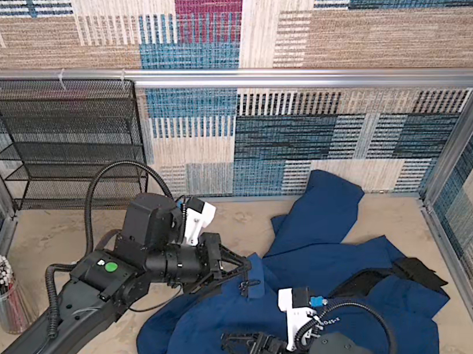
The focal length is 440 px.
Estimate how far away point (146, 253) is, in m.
0.576
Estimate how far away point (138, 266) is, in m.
0.575
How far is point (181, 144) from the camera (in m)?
1.129
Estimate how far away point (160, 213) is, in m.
0.580
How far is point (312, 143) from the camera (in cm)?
113.6
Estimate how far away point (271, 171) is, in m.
1.199
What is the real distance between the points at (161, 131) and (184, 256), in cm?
56.1
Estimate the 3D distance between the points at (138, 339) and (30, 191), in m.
0.507
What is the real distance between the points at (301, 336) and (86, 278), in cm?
30.0
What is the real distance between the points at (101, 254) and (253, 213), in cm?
69.2
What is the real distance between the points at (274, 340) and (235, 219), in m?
0.616
